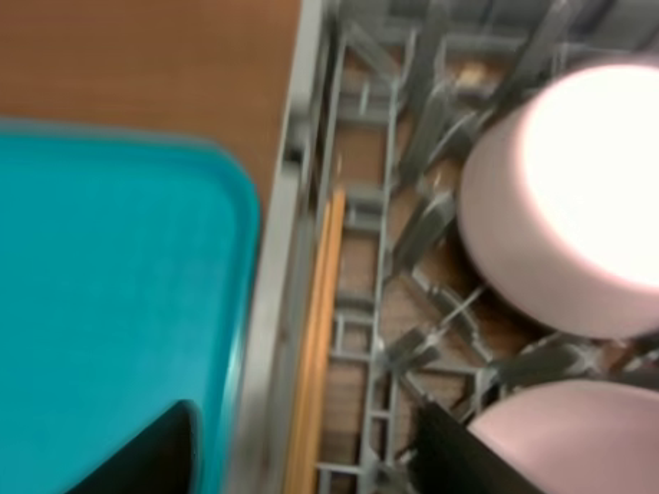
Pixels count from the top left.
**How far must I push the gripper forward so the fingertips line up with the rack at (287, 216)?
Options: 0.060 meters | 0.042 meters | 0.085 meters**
0.085 meters

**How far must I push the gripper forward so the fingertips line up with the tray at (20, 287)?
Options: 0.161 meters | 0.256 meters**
0.161 meters

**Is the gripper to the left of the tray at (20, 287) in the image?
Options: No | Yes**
No

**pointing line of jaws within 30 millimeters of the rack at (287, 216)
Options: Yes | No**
Yes

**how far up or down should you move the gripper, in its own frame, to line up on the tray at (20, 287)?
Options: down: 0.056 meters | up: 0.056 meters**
down: 0.056 meters

